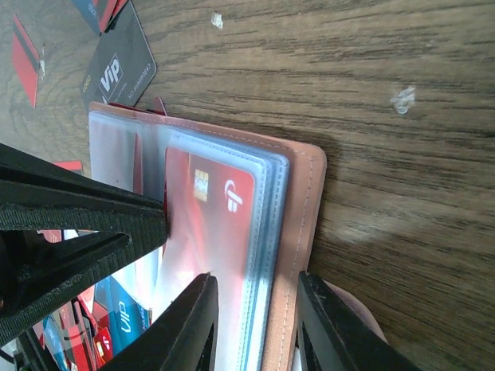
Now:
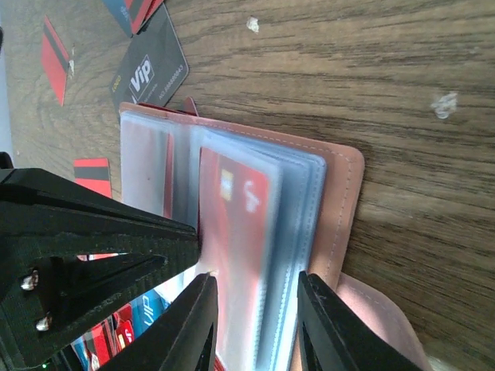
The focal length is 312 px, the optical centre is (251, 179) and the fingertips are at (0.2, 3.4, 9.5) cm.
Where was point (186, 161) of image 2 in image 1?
[156, 162]
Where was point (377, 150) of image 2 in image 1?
[340, 147]
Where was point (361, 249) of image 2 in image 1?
[328, 249]
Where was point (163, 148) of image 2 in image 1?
[131, 149]
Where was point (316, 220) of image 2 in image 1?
[281, 221]
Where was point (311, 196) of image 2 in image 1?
[275, 195]
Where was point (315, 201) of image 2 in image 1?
[278, 202]
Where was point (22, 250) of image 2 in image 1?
out of view
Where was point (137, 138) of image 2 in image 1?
[105, 139]
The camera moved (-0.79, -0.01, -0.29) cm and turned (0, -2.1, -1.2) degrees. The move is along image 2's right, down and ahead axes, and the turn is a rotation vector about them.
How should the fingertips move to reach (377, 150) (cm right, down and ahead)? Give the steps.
Match in image 1: (340, 147)
Lens distortion: small
With the camera's turn undone = (340, 147) rotated by (0, 2.1, 1.2) degrees = (353, 149)
Parallax in x = 353 - 377 = -24 px
Pixels from centre = 353 - 251 = 102 px
Depth = (focal length * move right - pixels from centre * move ahead) / parallax = (312 * (-0.79) - 102 * (-0.29)) / (-24) = (-246.48 - (-29.58)) / (-24) = -216.9 / (-24) = 9.0 cm
Right of the camera = (x - centre x) * depth / focal length = (377 - 251) * 9.0 / 312 = 3.6 cm
Down from the camera = (y - centre y) * depth / focal length = (150 - 179) * 9.0 / 312 = -0.8 cm
Offset = (right, down, depth) - fingertips = (3.6, -0.8, 9.0) - (0.2, 3.4, 9.5) = (3.4, -4.2, -0.5) cm
Would the fingertips close on that exact spot? no
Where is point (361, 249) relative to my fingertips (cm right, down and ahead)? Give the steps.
Match in image 1: (328, 249)
Lens distortion: small
With the camera's turn undone = (328, 249) rotated by (0, 2.1, 1.2) degrees = (339, 251)
Parallax in x = 339 - 361 = -22 px
Pixels from centre = 339 - 251 = 88 px
Depth = (focal length * move right - pixels from centre * move ahead) / parallax = (312 * (-0.79) - 88 * (-0.29)) / (-22) = (-246.48 - (-25.52)) / (-22) = -220.96 / (-22) = 10.0 cm
Right of the camera = (x - centre x) * depth / focal length = (361 - 251) * 10.0 / 312 = 3.5 cm
Down from the camera = (y - centre y) * depth / focal length = (249 - 179) * 10.0 / 312 = 2.2 cm
Offset = (right, down, depth) - fingertips = (3.5, 2.2, 10.0) - (0.2, 3.4, 9.5) = (3.3, -1.2, 0.5) cm
Would the fingertips close on that exact spot? maybe
